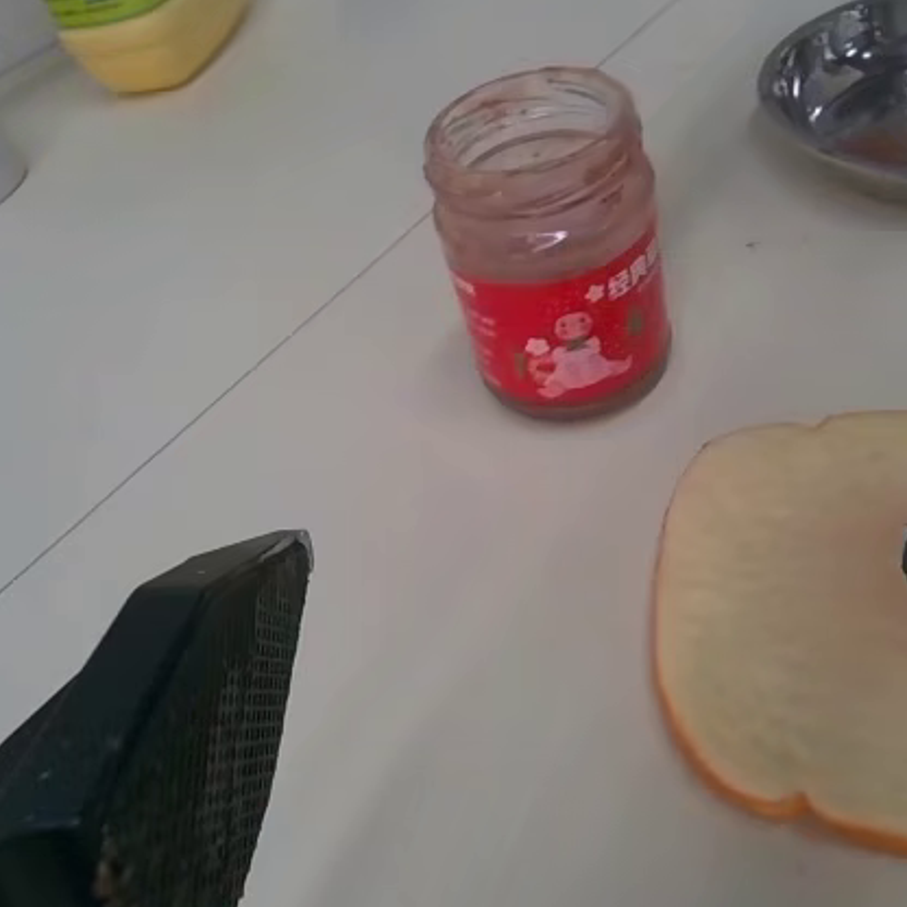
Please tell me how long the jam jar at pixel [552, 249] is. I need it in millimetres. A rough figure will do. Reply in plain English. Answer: I'd guess 90 millimetres.
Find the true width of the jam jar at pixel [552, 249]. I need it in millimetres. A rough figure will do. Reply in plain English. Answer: 52 millimetres
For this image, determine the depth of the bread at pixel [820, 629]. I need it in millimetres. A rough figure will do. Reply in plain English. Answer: The camera is 177 millimetres from the bread at pixel [820, 629].
